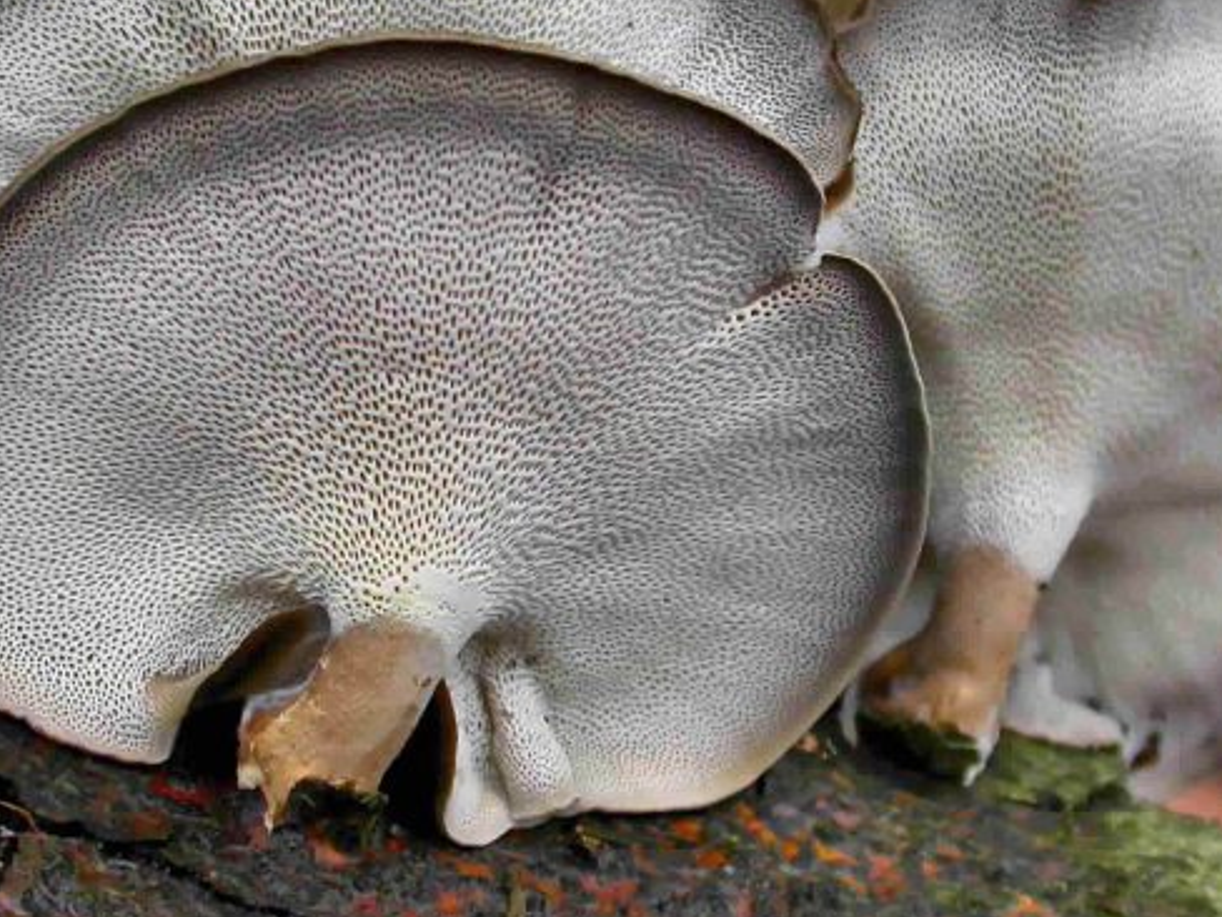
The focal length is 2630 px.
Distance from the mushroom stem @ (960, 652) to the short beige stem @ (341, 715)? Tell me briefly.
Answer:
Roughly 1.8 inches in a straight line.
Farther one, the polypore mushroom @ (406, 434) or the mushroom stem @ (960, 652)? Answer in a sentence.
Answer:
The mushroom stem is further away.
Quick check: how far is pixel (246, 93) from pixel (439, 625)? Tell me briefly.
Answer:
Around 1.3 inches.
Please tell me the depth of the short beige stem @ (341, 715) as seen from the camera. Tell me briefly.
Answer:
5.7 inches from the camera.
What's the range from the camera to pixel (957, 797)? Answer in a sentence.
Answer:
It's 6.7 inches away.
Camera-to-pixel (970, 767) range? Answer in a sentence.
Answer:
I'd estimate 6.7 inches.
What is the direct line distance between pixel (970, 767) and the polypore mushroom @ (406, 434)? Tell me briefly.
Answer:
approx 1.9 inches
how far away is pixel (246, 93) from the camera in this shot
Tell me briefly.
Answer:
Looks like 5.1 inches.
